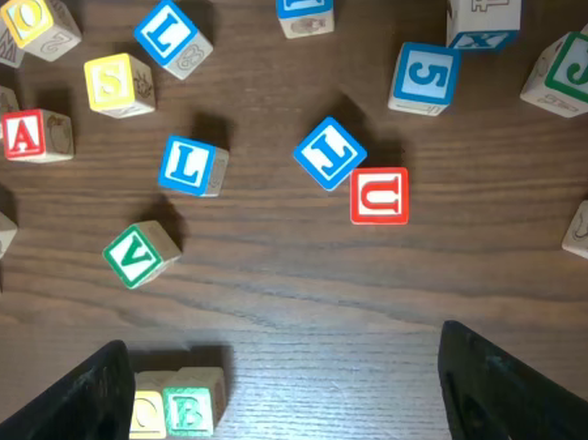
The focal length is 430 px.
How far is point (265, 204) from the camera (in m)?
0.270
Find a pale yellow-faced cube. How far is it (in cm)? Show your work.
Pixel: (120, 82)
Endpoints: (87, 92), (151, 79)
Span in pixels = sqrt((151 - 87)^2 + (92 - 79)^2) = 65 px
Physical span ≈ 3.9 cm
Distance from the camera = focal length * physical span / span in pixels = 430 * 3.9 / 65 = 25.8 cm
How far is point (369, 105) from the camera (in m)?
0.256
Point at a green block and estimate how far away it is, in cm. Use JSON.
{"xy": [584, 72], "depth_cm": 20.8}
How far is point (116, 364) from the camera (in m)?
0.086
